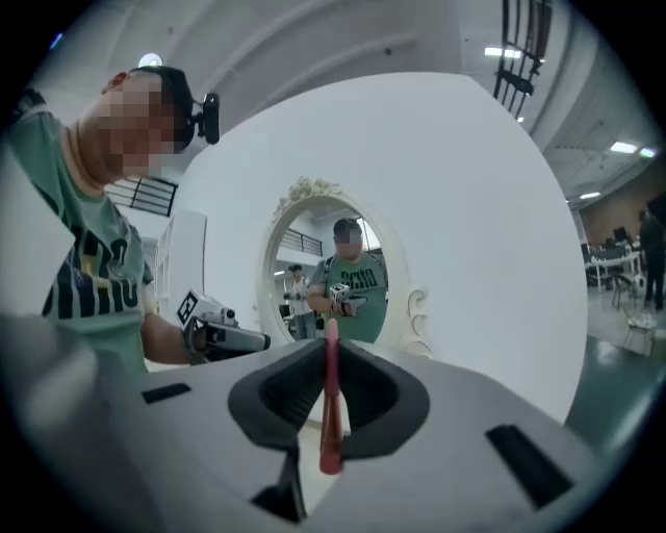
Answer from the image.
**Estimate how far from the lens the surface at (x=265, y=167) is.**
About 67.0 cm

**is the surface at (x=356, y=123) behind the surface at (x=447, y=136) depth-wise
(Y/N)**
Y

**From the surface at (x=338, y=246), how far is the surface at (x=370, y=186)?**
About 20.9 cm

